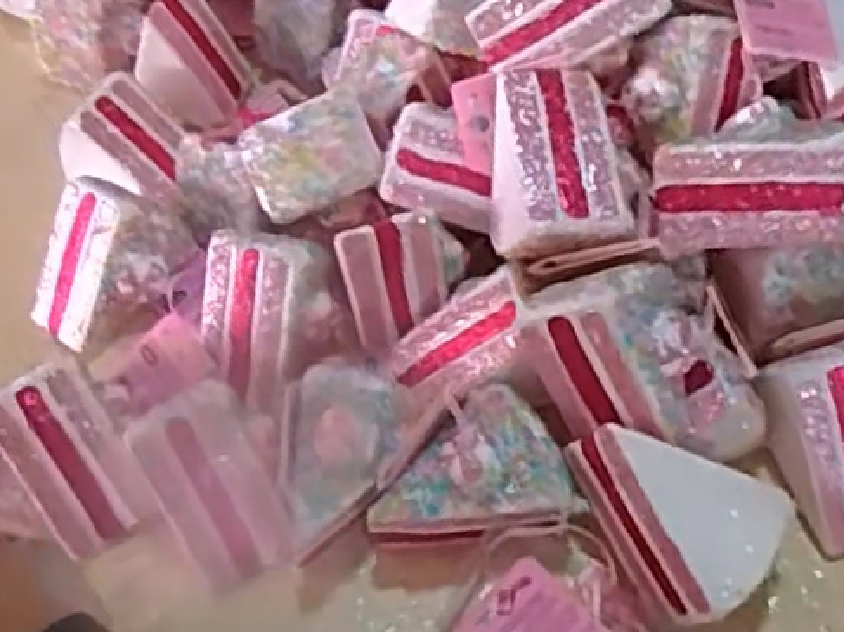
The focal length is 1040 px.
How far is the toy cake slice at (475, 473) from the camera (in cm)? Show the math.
Edges: (368, 510), (585, 510)
True size ≈ 10.0 cm
Size in the image = 585 − 368 = 217 px
Distance = focal length × true size ÷ size in the image = 1040 × 10.0 ÷ 217 = 47.9 cm
